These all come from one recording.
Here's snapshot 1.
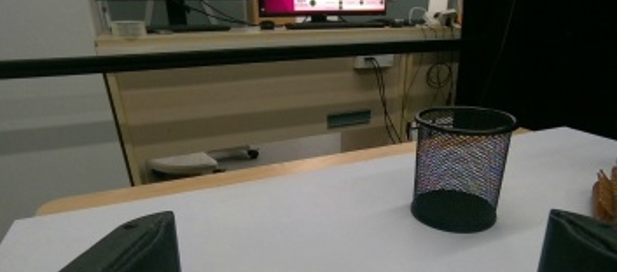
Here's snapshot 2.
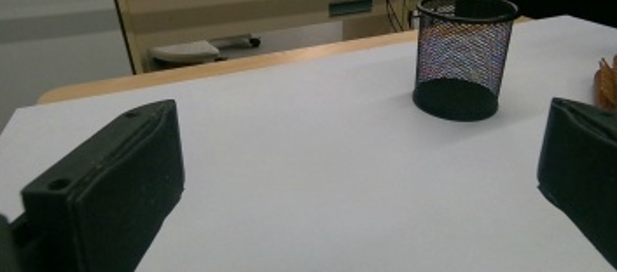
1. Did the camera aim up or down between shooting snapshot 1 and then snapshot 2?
Down.
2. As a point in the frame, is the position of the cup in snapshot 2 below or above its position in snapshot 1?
Above.
